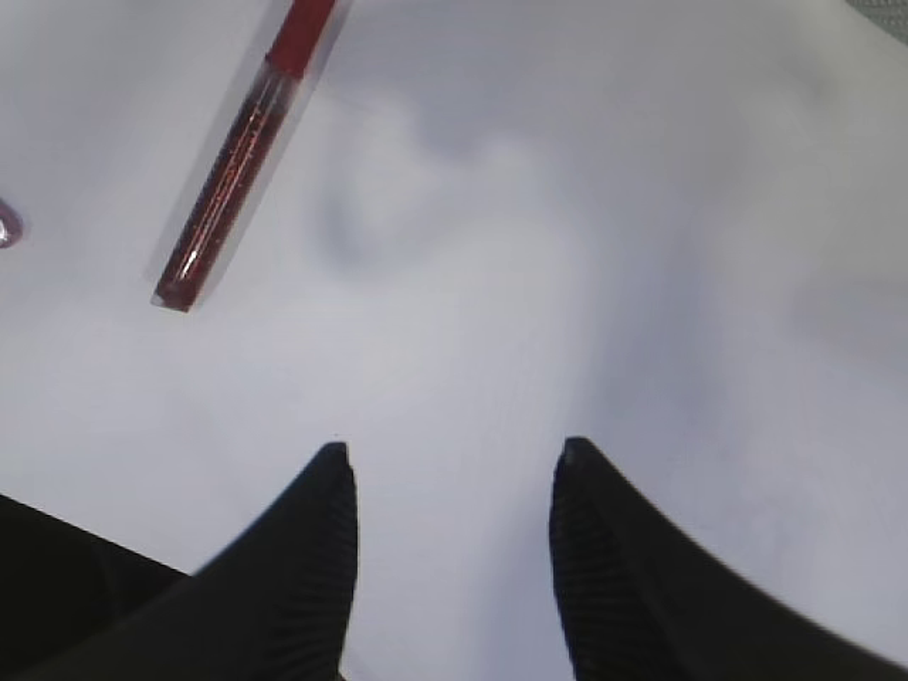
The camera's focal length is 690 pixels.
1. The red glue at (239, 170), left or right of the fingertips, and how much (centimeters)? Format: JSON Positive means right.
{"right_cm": -7.2}
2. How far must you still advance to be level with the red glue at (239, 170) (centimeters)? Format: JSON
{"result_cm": 14.9}
